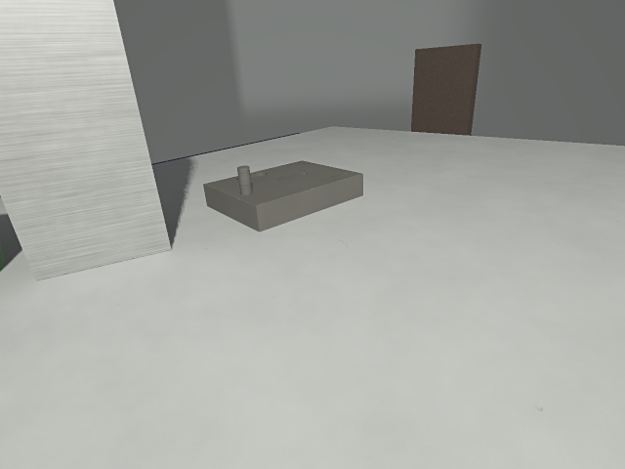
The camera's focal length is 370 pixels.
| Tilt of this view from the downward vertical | 66 deg |
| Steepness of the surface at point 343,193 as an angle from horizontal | 90 deg |
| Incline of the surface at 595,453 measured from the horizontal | 0 deg |
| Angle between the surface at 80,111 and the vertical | 0 deg |
